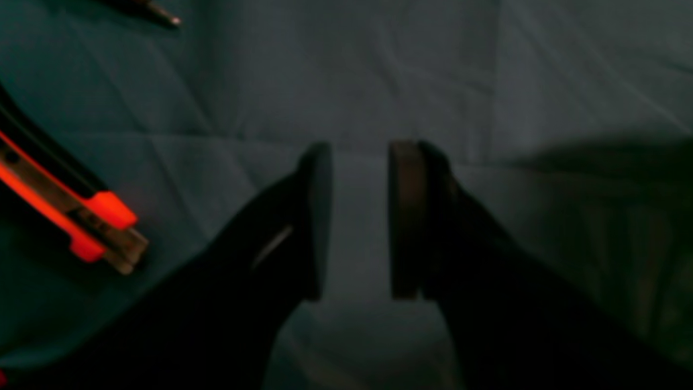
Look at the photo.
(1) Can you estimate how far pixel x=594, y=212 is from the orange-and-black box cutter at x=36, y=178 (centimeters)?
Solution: 28.0 cm
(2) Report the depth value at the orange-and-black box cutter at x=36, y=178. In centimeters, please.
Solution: 18.5 cm
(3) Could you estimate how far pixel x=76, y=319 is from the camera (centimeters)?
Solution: 19.2 cm
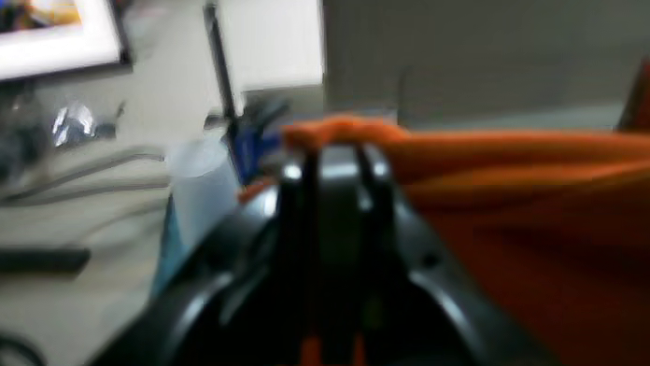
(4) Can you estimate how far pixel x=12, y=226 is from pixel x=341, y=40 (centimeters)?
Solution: 46.8 cm
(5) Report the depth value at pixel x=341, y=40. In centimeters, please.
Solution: 63.9 cm
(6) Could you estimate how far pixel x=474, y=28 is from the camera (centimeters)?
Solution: 63.3 cm
